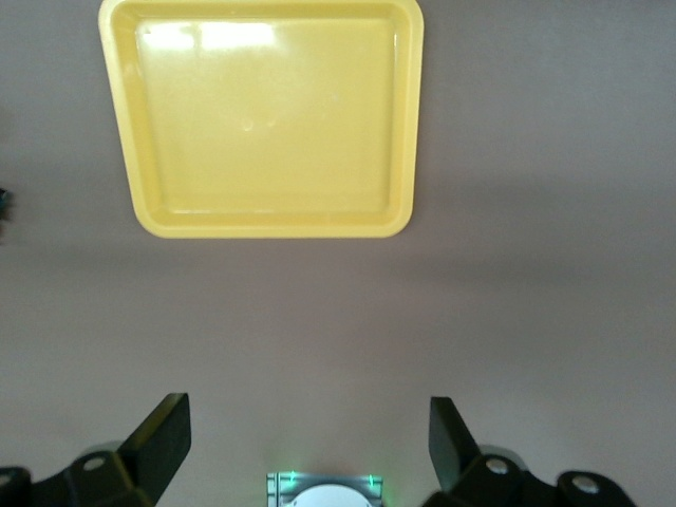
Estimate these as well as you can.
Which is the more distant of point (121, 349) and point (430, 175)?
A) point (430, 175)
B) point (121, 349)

B

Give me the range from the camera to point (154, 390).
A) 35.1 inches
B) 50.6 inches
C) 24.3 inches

C

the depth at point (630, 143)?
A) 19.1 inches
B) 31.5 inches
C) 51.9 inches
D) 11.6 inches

A

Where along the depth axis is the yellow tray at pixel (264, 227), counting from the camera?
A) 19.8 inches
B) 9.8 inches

A

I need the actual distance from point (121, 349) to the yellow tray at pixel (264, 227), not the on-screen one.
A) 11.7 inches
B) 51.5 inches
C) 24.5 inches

A

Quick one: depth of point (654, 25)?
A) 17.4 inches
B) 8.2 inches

A

